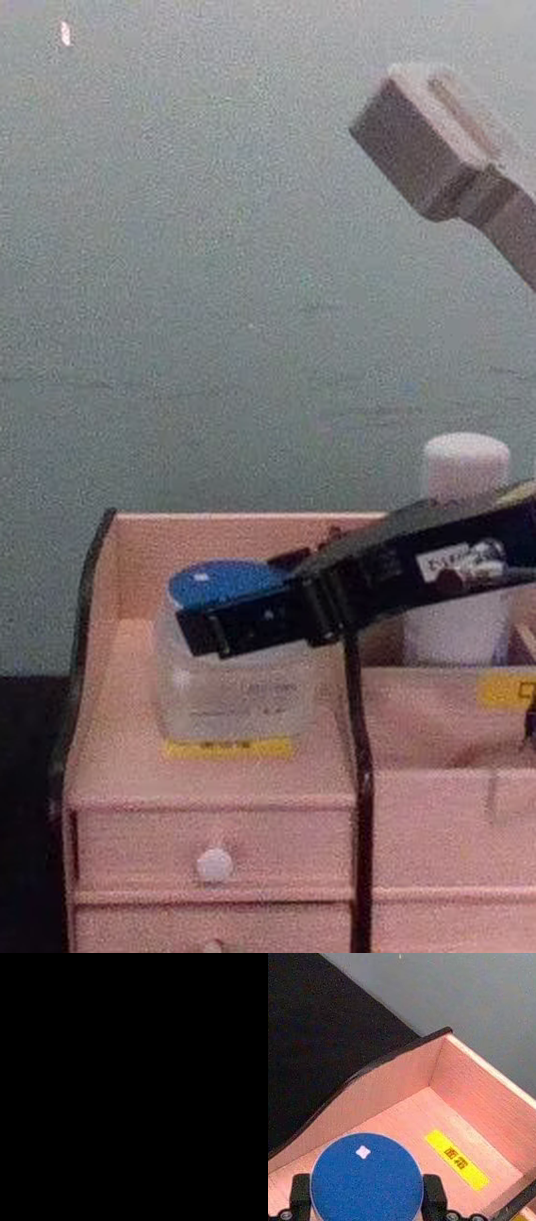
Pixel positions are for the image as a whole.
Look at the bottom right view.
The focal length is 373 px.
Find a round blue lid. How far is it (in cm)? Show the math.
Position in the image: (366, 1192)
Edges: (311, 1187), (422, 1187)
Size in the image = 422 - 311 = 111 px
True size ~ 4.6 cm
Distance = focal length * true size / size in the image = 373 * 4.6 / 111 = 15.5 cm
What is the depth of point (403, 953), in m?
0.439
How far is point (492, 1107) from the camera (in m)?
0.246
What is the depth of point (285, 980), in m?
0.531
